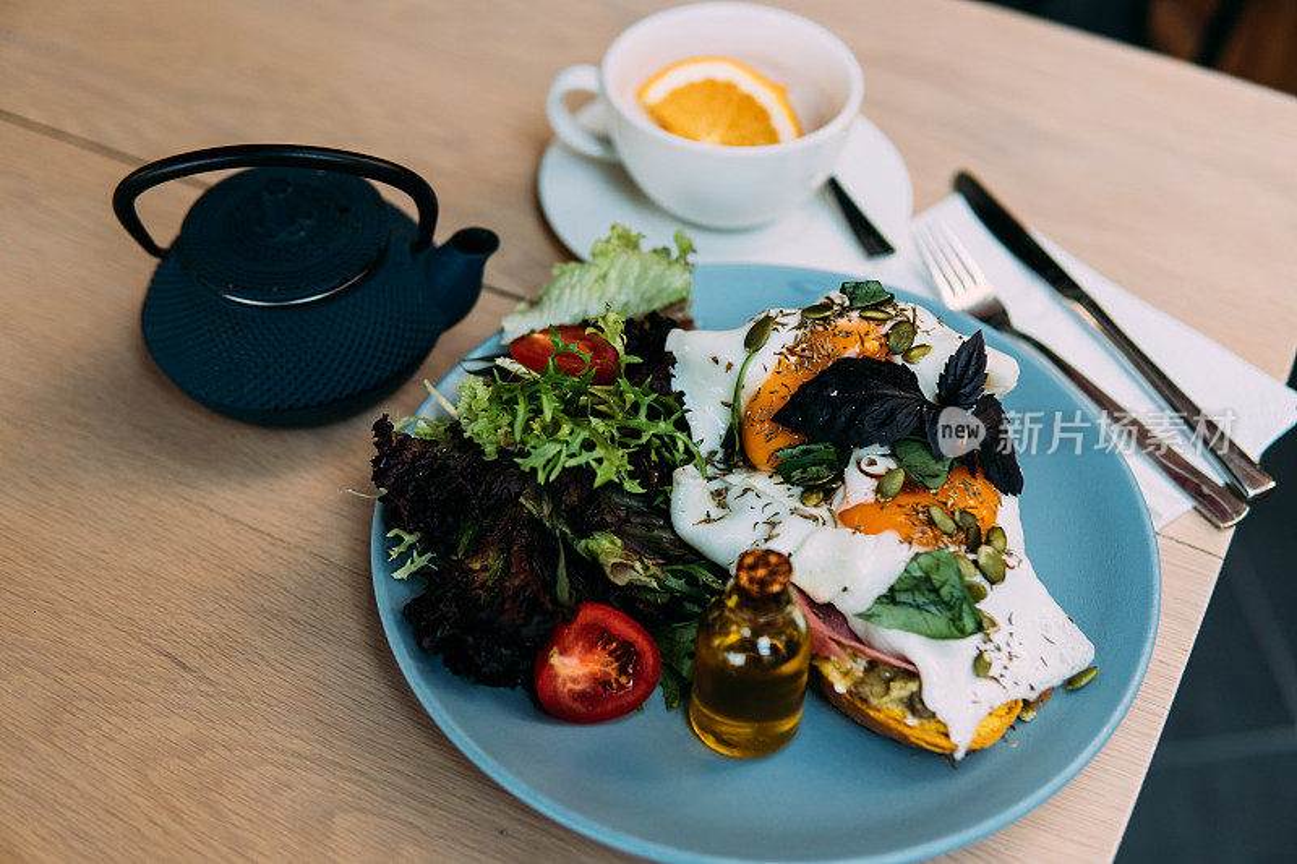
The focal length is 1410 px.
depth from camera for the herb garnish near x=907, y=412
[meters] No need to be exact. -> 0.48 meters
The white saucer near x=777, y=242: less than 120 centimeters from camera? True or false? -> True
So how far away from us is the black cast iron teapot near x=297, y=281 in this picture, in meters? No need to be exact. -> 0.51 meters
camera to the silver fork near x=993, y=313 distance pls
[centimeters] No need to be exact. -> 61 centimeters
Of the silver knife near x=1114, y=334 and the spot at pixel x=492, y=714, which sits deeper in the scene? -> The silver knife near x=1114, y=334
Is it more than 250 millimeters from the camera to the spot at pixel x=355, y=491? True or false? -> True
